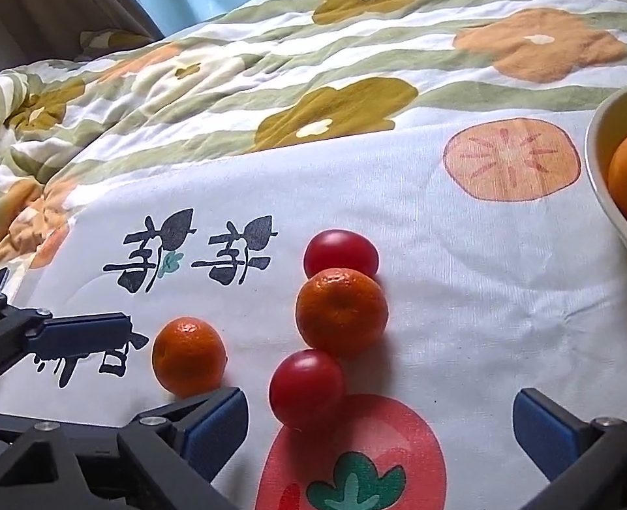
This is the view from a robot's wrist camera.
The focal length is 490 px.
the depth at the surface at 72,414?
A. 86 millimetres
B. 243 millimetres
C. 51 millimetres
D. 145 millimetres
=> B. 243 millimetres
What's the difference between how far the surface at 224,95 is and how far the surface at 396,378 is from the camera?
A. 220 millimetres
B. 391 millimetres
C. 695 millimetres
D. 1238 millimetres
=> C. 695 millimetres
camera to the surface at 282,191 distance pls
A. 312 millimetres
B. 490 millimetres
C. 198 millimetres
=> A. 312 millimetres
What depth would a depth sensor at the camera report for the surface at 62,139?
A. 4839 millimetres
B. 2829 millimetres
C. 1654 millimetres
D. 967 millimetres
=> D. 967 millimetres
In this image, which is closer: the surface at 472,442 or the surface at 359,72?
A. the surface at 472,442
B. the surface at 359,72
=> A. the surface at 472,442
